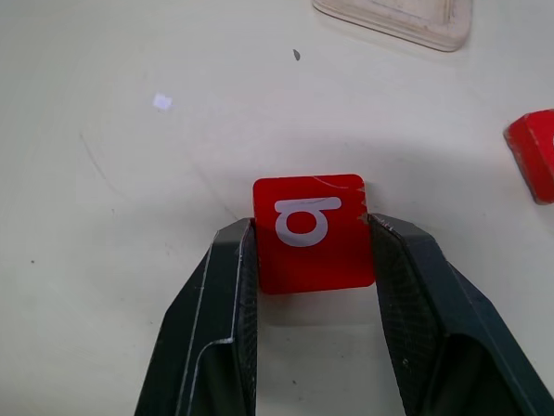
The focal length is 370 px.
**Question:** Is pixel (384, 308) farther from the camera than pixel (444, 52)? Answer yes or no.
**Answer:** no

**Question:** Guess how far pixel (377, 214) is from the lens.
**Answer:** 9.8 cm

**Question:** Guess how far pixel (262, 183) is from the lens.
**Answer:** 10.4 cm

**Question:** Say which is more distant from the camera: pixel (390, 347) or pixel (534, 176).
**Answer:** pixel (534, 176)

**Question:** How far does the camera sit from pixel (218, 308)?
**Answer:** 6.4 cm

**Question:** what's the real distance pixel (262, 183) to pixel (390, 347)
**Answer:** 5.3 cm

